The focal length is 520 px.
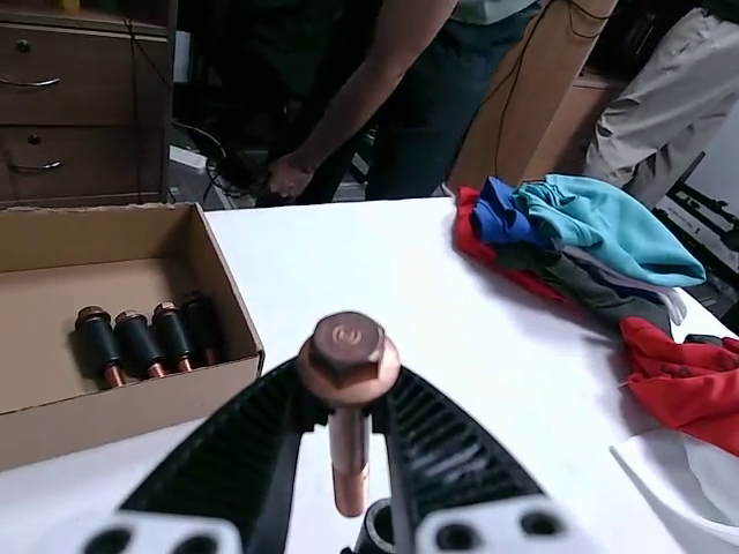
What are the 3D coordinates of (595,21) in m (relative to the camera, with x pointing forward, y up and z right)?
(1.509, 0.736, 0.649)

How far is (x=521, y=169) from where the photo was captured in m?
1.839

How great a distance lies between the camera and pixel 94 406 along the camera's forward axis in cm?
26.3

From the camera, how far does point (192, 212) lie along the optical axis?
0.391 m

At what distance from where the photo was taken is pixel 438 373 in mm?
396

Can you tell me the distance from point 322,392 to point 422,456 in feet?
0.087

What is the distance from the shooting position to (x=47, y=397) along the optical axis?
0.979ft

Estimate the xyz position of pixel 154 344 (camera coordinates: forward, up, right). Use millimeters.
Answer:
(325, -42, -134)

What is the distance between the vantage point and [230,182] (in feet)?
5.890

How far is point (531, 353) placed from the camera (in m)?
0.441

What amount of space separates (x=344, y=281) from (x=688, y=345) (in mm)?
273

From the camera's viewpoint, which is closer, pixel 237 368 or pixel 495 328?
pixel 237 368

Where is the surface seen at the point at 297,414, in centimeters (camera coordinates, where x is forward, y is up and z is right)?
(11.1, -3.0, -1.6)

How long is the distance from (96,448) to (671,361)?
0.398 meters

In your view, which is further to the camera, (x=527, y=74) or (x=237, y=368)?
(x=527, y=74)

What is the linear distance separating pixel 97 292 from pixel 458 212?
1.172ft

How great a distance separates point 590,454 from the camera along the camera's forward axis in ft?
1.233

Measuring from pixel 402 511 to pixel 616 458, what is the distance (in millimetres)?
357

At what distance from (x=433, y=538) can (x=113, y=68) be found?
3.777ft

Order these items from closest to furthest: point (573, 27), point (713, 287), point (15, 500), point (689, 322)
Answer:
1. point (15, 500)
2. point (689, 322)
3. point (573, 27)
4. point (713, 287)

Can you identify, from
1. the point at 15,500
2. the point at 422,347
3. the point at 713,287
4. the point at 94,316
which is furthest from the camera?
the point at 713,287

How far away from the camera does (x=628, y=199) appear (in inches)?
21.85

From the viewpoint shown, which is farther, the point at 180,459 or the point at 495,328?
the point at 495,328
